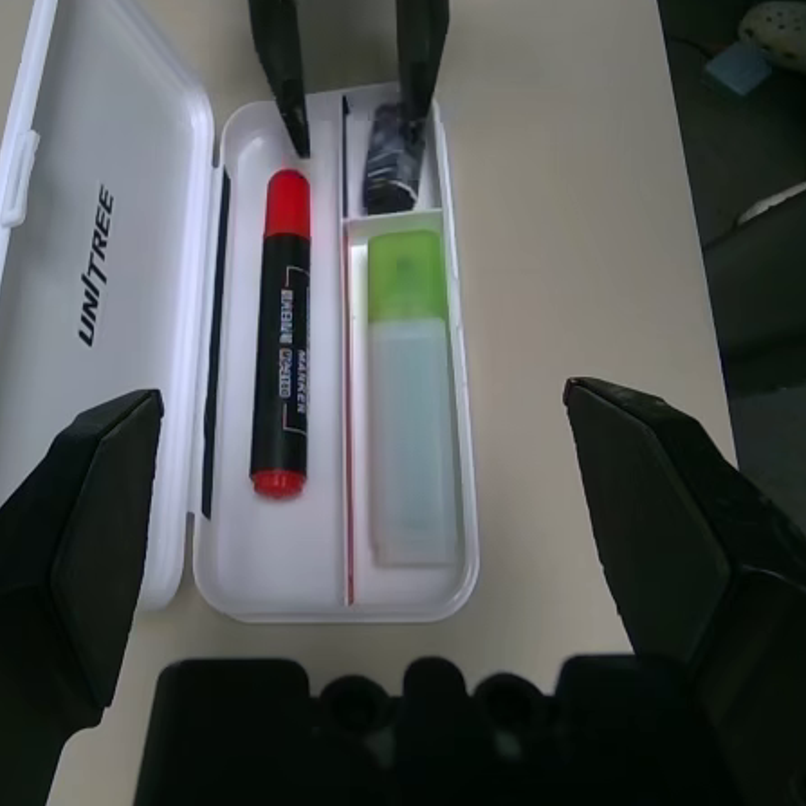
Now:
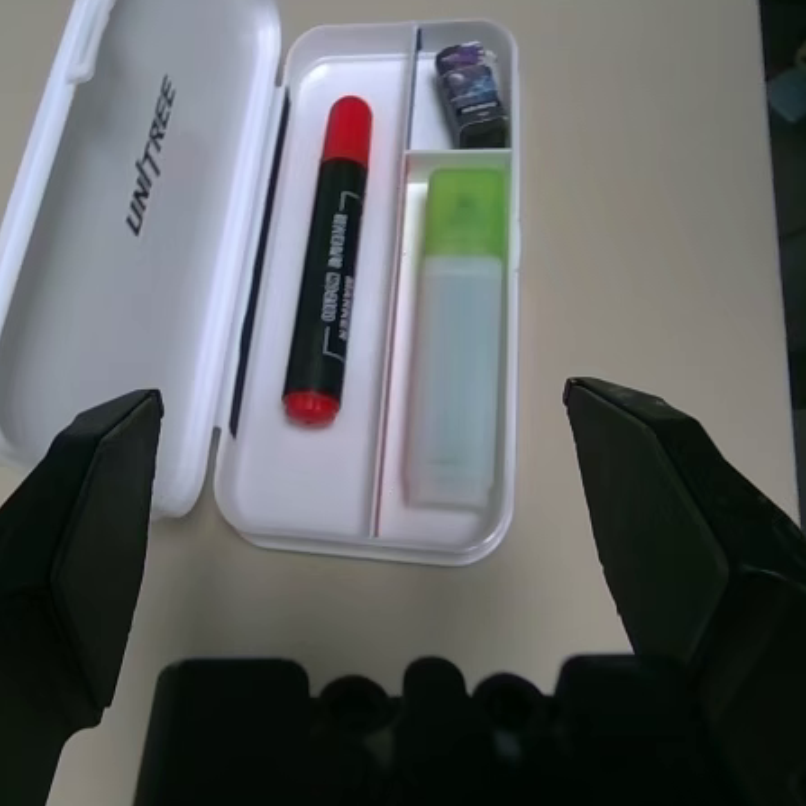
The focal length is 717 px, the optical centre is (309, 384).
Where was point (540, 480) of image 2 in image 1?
[502, 529]
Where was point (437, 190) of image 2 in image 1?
[376, 256]
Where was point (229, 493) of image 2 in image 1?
[208, 574]
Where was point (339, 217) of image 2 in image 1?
[286, 293]
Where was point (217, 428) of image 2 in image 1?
[190, 513]
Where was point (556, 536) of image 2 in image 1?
[522, 583]
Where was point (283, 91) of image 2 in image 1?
[221, 170]
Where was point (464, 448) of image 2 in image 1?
[426, 506]
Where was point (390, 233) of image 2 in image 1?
[337, 300]
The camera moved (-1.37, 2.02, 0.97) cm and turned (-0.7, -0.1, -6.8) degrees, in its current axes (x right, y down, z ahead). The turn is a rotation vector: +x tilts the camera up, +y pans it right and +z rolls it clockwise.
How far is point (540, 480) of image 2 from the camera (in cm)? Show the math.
In image 1: (502, 529)
Lens distortion: small
With the camera's turn undone = (502, 529) rotated by (0.7, 0.1, 6.8) degrees = (485, 542)
Disparity in y = 542 − 480 = 62 px
Pixels from centre = 542 − 384 = 158 px
Depth = (focal length × move down − pixels from centre × move ahead) / disparity = (717 × 2.02 − 158 × 0.97) / 62 = (1448.34 − 153.26) / 62 = 1295.08 / 62 = 20.9 cm
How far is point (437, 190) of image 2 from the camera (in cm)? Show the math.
In image 1: (376, 256)
Lens distortion: small
With the camera's turn undone = (376, 256) rotated by (0.7, 0.1, 6.8) degrees = (393, 256)
Disparity in y = 256 − 190 = 66 px
Pixels from centre = 256 − 384 = -128 px
Depth = (focal length × move down − pixels from centre × move ahead) / disparity = (717 × 2.02 − (-128) × 0.97) / 66 = (1448.34 − (-124.16)) / 66 = 1572.5 / 66 = 23.8 cm
